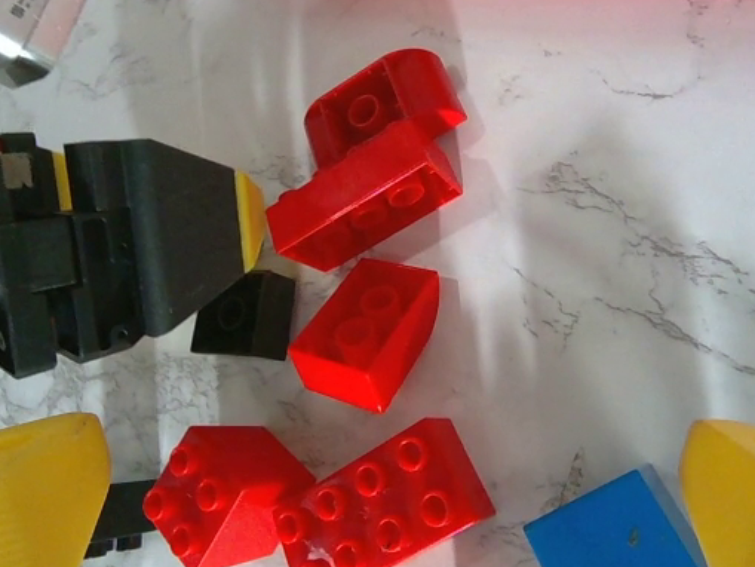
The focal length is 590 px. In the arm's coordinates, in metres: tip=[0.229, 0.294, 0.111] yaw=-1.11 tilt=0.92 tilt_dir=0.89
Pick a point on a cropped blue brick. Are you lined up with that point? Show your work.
Cropped blue brick: pixel (626, 529)
Where the gripper would land if lowered vertically: (552, 452)
Offset right in the picture: about 0.023 m
Offset up in the picture: about -0.016 m
Picture right, in the arm's axes = (cos(yaw), sin(yaw)) = (cos(-1.11), sin(-1.11)) = (0.445, -0.896)
Picture up, in the arm's axes = (-sin(yaw), cos(yaw)) = (0.896, 0.445)
Move = offset right * picture right + offset up * picture up = 0.023 * (0.445, -0.896) + (-0.016) * (0.896, 0.445) = (-0.004, -0.028) m
Goal = tip + move = (0.229, 0.294) + (-0.004, -0.028) = (0.225, 0.266) m
Length of the move = sqrt((-0.004)^2 + (-0.028)^2) = 0.028 m
Lined up (within 0.02 m)? 0.028 >= 0.02, so no
